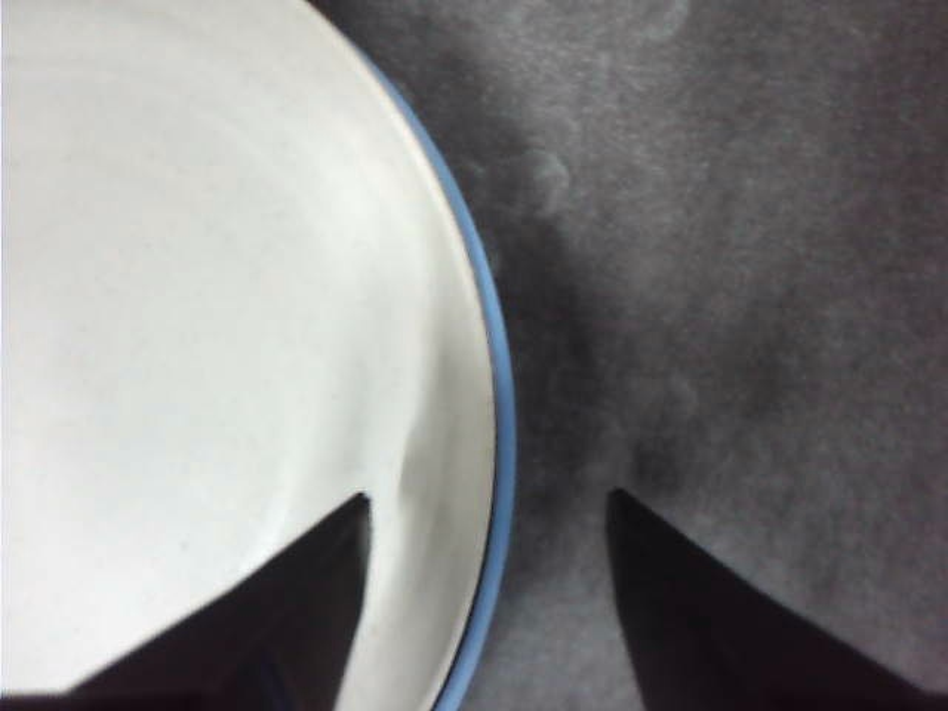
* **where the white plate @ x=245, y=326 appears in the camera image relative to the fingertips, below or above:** above
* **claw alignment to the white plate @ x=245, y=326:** 5 cm to the left, then 2 cm up
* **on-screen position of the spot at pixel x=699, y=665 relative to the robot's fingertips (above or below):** below
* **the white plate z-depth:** 15 cm
